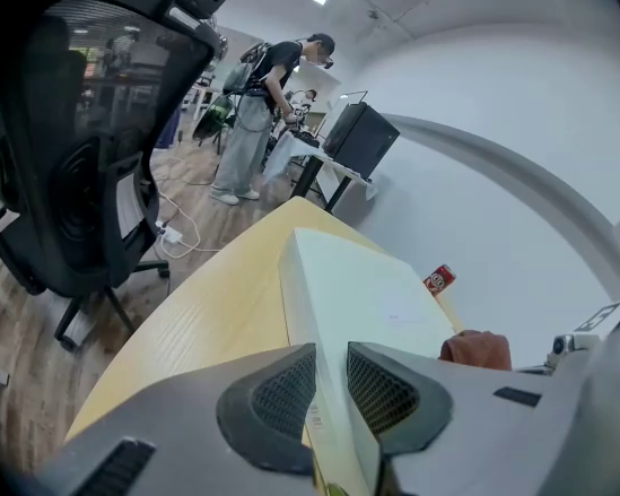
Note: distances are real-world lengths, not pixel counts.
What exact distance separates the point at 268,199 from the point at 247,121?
2.989 feet

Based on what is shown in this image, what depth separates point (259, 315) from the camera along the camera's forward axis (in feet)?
0.512

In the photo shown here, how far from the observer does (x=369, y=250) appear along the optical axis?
0.239 meters

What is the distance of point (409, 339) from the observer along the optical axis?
5.33 inches

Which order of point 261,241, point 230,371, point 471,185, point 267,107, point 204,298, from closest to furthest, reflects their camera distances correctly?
1. point 230,371
2. point 204,298
3. point 261,241
4. point 471,185
5. point 267,107

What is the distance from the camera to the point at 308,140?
4.551 ft

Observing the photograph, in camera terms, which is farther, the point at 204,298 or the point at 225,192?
the point at 225,192

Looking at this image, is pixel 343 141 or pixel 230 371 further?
pixel 343 141

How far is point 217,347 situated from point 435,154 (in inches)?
65.18

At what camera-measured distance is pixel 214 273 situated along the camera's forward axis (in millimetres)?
167

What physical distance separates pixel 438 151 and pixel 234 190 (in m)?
1.776

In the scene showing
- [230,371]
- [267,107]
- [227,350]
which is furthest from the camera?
[267,107]

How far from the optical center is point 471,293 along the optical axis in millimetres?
659

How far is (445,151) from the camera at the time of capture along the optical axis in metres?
0.984

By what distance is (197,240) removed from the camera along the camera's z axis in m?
1.051

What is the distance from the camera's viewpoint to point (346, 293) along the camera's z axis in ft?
0.492

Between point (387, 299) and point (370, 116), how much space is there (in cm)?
136.5

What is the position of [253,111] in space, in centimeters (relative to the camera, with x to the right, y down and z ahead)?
(-42.8, -98.9, 104.6)

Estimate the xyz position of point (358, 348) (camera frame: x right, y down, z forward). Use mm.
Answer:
(29, 63, 93)

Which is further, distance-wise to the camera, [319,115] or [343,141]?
[319,115]

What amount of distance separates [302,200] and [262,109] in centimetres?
114.2

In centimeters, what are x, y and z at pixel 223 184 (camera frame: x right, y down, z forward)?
(-76.1, -55.2, 138.9)

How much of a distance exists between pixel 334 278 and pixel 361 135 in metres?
1.335
